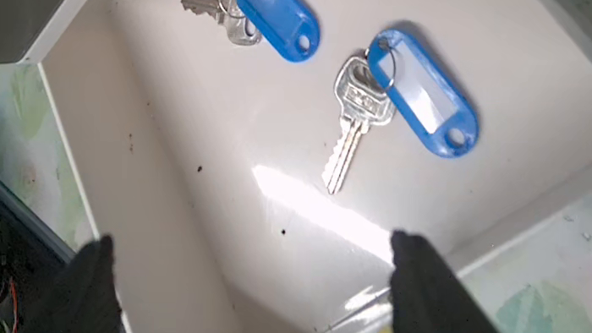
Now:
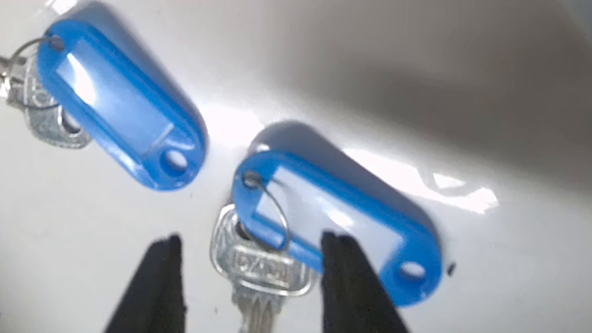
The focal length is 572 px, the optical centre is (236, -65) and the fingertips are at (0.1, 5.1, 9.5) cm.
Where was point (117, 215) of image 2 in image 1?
[272, 84]
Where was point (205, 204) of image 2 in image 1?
[320, 65]
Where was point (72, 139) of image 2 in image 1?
[250, 40]
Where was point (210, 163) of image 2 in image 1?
[322, 43]
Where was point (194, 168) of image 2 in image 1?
[314, 47]
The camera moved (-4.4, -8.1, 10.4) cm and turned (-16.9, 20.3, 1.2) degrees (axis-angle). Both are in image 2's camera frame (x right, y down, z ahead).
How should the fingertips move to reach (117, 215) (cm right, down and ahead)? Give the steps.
Match in image 1: (272, 84)
Lens distortion: small
Corrected for the turn = (272, 84) rotated by (16.9, -20.3, -1.2) degrees = (67, -86)
Disparity in y = -86 - 215 = -301 px
Pixels from centre = -86 - (-65) = -21 px
Depth = (focal length * move down - pixels from centre * move ahead) / disparity = (572 * (-8.1) - (-21) * 10.4) / (-301) = (-4633.2 - (-218.4)) / (-301) = -4414.8 / (-301) = 14.7 cm
Right of the camera ~ -3.1 cm
Down from the camera ~ 6.7 cm
From the fingertips = (right, down, depth) - fingertips = (-3.1, 6.7, 14.7) - (0.1, 5.1, 9.5) = (-3.2, 1.6, 5.2) cm
Between the fingers? no
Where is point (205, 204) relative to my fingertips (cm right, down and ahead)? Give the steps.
Match in image 1: (320, 65)
Lens distortion: small
Corrected for the turn = (320, 65) rotated by (16.9, -20.3, -1.2) degrees = (115, -107)
Disparity in y = -107 - 204 = -311 px
Pixels from centre = -107 - (-65) = -42 px
Depth = (focal length * move down - pixels from centre * move ahead) / disparity = (572 * (-8.1) - (-42) * 10.4) / (-311) = (-4633.2 - (-436.8)) / (-311) = -4196.4 / (-311) = 13.5 cm
Right of the camera ~ -0.7 cm
Down from the camera ~ 5.9 cm
From the fingertips = (right, down, depth) - fingertips = (-0.7, 5.9, 13.5) - (0.1, 5.1, 9.5) = (-0.8, 0.8, 4.0) cm
Between the fingers? no
